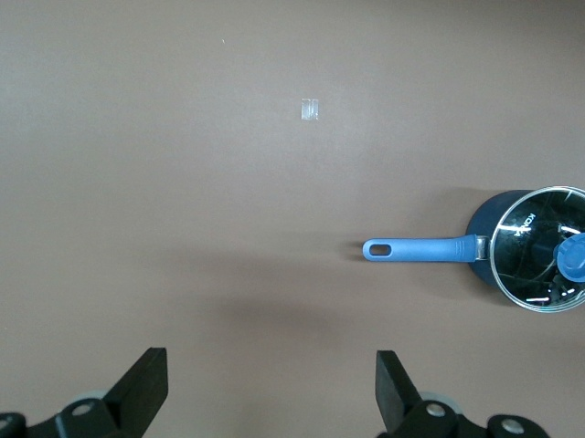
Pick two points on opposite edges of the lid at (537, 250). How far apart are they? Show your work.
True span ≈ 16.2 cm
Opposite edges: (537, 190), (537, 310)
Span in the image = 310 - 190 = 120 px
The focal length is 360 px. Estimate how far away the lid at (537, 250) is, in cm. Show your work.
Distance from the camera = focal length · true span / span in the image = 360 · 16.2 / 120 = 48.6 cm
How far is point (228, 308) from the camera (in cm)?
54.9
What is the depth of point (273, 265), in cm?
54.4
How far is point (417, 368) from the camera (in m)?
0.563
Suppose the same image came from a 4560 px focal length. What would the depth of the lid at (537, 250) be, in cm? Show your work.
Distance from the camera = focal length · true span / span in the image = 4560 · 16.2 / 120 = 615.6 cm
